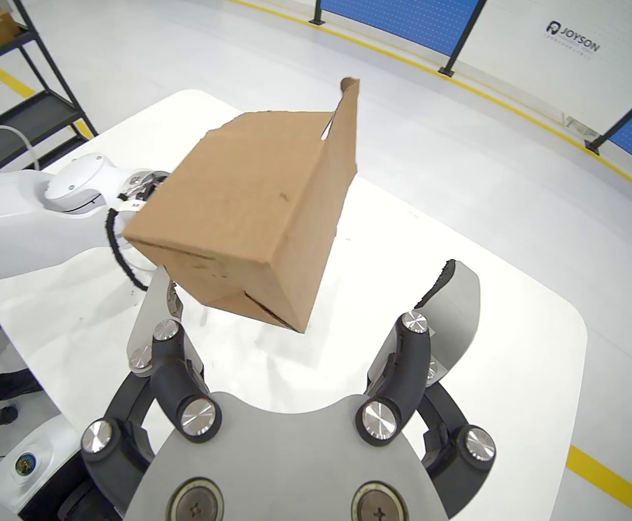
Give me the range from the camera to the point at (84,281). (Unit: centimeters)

Roughly 33.0cm.

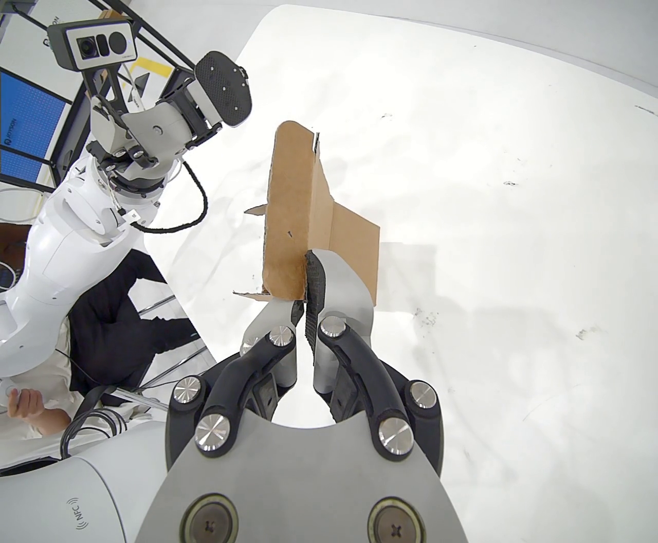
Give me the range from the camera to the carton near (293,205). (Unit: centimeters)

Roughly 11.5cm.

